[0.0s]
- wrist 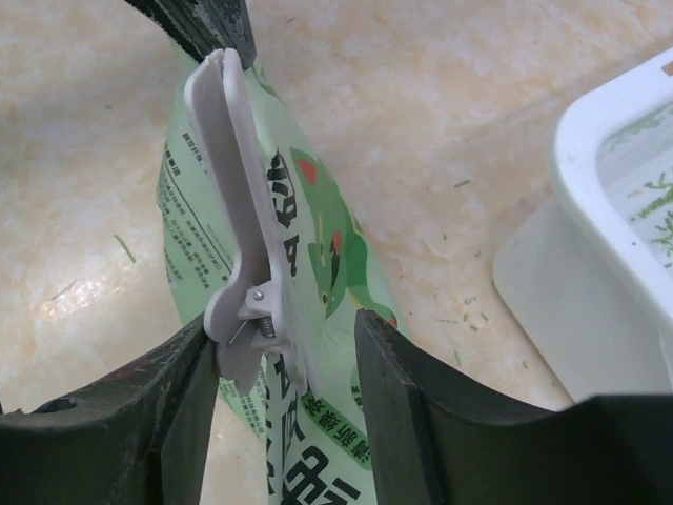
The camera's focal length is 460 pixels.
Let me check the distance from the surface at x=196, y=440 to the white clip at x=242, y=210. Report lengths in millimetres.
59

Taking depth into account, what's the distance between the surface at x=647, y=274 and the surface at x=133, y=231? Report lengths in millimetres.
303

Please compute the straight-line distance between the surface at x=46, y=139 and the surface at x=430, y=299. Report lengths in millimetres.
317

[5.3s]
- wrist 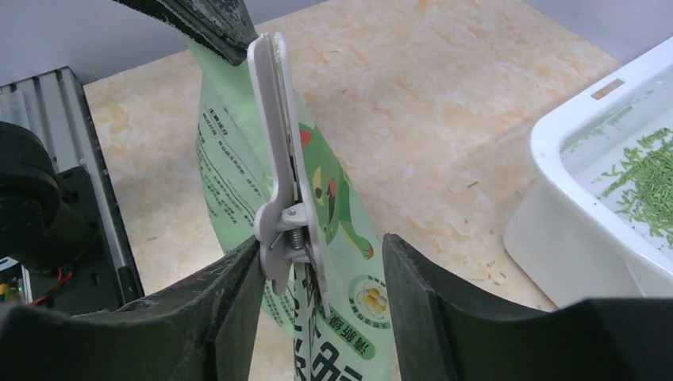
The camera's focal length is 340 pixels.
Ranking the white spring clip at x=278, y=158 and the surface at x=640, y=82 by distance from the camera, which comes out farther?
surface at x=640, y=82

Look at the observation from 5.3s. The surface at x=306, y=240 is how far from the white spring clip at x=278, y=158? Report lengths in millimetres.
37

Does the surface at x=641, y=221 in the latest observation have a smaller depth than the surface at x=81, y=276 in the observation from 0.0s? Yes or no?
No

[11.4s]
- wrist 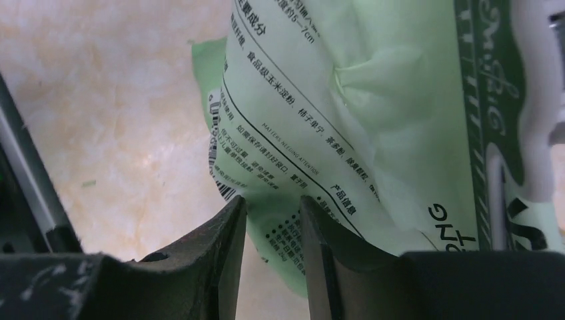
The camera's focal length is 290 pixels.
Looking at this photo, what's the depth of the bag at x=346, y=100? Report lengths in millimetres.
107

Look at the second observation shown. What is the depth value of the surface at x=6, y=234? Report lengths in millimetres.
262

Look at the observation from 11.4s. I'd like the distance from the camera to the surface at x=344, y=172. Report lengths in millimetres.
132

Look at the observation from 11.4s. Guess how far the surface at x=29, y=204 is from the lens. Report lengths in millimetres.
200

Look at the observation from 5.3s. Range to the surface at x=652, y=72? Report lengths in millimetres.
277

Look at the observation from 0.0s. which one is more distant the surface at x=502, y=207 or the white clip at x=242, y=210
surface at x=502, y=207

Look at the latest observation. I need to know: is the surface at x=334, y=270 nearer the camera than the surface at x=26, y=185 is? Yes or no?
Yes

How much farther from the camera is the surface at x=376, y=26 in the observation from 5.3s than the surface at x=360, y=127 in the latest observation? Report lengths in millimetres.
448

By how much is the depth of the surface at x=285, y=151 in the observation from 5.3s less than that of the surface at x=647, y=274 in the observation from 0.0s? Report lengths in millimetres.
59

